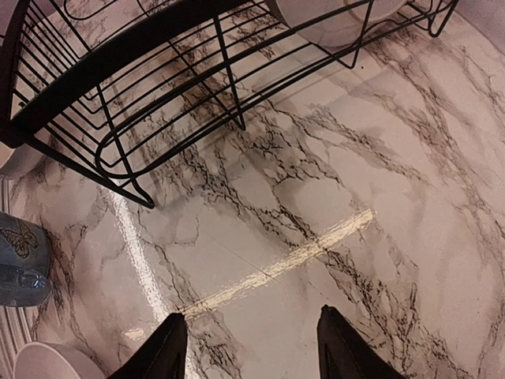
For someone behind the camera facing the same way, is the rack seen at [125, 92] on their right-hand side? no
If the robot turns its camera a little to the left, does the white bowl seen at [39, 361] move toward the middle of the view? yes
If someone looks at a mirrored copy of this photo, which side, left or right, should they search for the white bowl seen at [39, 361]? right
